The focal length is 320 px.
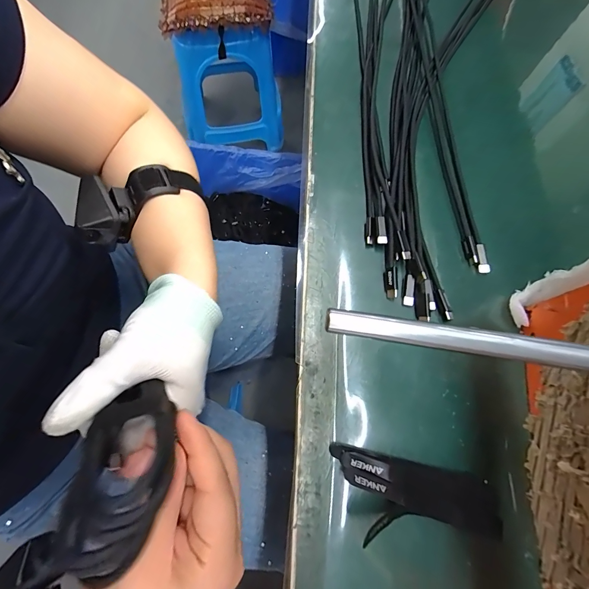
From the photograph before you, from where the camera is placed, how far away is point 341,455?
240mm

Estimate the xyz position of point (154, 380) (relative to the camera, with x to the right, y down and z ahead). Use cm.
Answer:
(-7.9, 4.8, 17.6)

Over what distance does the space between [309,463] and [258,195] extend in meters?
0.983

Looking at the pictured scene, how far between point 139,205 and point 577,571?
0.332 metres

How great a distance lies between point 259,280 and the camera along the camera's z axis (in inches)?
18.60

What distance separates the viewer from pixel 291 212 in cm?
111.5

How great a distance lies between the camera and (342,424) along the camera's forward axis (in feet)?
0.820

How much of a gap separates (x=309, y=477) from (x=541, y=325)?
0.687ft

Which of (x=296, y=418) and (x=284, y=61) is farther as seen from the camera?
(x=284, y=61)

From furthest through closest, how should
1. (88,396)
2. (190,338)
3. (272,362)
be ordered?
(272,362)
(190,338)
(88,396)

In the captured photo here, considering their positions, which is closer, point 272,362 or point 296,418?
point 296,418

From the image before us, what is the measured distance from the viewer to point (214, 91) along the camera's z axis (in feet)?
4.086

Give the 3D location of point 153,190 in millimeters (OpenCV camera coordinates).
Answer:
(-113, -83, 240)

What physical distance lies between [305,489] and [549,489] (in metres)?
0.140

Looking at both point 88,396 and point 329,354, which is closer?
point 88,396

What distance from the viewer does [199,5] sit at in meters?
0.720

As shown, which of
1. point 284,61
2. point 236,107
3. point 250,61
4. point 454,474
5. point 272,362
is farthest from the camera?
point 236,107

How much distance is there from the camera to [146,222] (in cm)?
23.6

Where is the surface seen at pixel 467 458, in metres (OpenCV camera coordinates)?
(0.121, 0.115, 0.247)

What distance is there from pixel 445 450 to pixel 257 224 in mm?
933

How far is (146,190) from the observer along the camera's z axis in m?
0.239

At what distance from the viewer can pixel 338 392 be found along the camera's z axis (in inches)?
10.10

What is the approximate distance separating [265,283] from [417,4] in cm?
40.5
